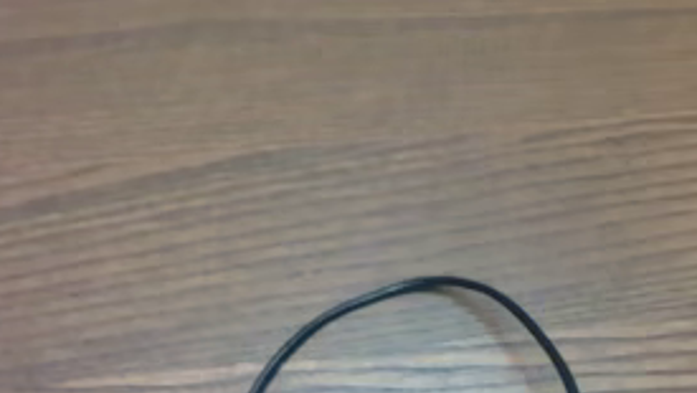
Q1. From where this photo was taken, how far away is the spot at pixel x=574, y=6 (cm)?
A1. approximately 49.6 centimetres

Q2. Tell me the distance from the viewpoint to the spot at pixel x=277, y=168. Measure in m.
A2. approximately 0.450 metres

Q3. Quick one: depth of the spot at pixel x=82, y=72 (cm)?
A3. approximately 49.9 centimetres

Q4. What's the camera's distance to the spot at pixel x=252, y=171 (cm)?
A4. approximately 45.2 centimetres

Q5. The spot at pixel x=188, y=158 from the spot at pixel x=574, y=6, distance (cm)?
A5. approximately 24.7 centimetres

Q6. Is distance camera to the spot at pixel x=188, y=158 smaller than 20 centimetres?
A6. no

